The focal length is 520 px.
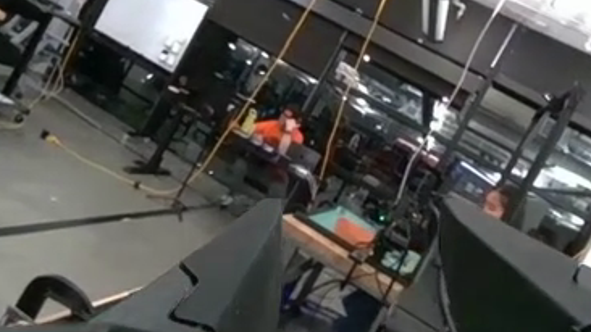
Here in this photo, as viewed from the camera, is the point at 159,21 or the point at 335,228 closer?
the point at 335,228

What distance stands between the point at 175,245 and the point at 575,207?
3.56 m

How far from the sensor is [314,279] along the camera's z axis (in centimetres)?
300.8

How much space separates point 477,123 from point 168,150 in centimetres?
296.5

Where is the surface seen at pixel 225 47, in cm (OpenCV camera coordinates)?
(-68.0, -116.0, 507.1)

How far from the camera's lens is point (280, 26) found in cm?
502.0

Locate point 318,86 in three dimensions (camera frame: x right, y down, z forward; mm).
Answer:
(226, -760, 4928)

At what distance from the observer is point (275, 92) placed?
16.251ft

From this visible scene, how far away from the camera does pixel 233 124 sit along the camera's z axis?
4238 millimetres

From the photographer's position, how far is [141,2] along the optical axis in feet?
17.17

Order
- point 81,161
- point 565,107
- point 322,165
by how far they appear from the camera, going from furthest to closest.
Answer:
point 322,165 > point 81,161 > point 565,107

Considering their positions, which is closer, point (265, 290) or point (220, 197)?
point (265, 290)

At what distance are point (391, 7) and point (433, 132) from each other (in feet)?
4.15

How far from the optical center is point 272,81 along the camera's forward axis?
4954 millimetres

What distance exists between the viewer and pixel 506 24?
4.71 metres

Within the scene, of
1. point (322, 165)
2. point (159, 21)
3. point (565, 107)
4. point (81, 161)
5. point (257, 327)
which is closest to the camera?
point (257, 327)

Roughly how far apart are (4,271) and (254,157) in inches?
98.01

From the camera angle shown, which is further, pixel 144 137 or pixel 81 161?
pixel 144 137

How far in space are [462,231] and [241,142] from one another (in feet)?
13.93

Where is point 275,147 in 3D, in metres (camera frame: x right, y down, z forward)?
(-0.159, -0.154, 4.253)

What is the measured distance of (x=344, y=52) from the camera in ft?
16.17

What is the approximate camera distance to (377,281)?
194.3 centimetres

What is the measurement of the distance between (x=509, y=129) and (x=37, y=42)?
413.4 centimetres
